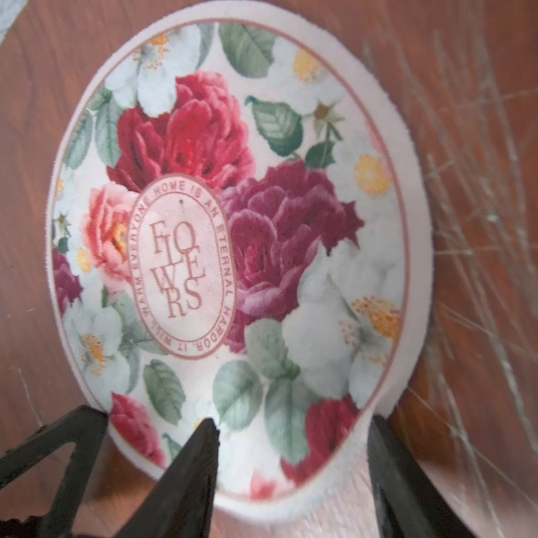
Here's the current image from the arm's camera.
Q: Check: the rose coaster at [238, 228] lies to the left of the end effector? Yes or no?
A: yes
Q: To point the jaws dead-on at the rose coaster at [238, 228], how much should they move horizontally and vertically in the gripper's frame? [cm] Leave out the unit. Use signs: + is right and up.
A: [-2.2, 5.0]
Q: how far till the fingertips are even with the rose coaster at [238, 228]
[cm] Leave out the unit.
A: 4.0
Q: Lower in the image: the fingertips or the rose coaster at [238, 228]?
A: the fingertips
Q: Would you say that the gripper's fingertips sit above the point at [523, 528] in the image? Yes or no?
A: yes
